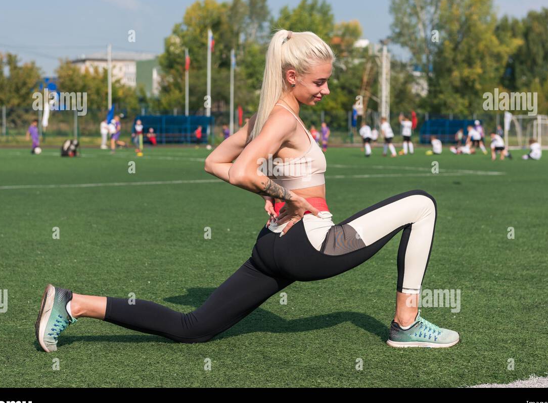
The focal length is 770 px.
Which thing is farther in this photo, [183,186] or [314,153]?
[183,186]

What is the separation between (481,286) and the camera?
22.2 ft

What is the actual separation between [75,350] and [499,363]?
2518 mm

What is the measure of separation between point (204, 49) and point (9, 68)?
68.0 feet

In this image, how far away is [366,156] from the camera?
36.9 metres

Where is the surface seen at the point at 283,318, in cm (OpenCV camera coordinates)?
(7, 85, 559)

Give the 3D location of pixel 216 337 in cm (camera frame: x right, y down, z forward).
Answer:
(-38, 88, 505)

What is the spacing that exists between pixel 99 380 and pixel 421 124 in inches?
2414

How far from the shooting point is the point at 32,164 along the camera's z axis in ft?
90.5

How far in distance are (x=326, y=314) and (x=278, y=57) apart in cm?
233

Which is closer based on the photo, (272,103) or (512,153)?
(272,103)

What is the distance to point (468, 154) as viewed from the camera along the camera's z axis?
40559 mm

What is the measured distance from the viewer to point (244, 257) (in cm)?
826

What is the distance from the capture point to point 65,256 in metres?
8.29

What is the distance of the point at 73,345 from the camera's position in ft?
15.9

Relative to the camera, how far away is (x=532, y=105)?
76301 millimetres

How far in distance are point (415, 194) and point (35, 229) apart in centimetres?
730

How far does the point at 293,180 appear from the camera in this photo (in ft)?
13.5

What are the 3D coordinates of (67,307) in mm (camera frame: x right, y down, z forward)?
(-1170, 604, 4423)

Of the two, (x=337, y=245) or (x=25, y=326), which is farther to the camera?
(x=25, y=326)

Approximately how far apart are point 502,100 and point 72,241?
2843 inches

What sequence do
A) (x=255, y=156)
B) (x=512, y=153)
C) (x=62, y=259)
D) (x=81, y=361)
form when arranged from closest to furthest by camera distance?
(x=255, y=156)
(x=81, y=361)
(x=62, y=259)
(x=512, y=153)

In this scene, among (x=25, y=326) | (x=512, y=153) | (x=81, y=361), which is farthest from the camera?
(x=512, y=153)
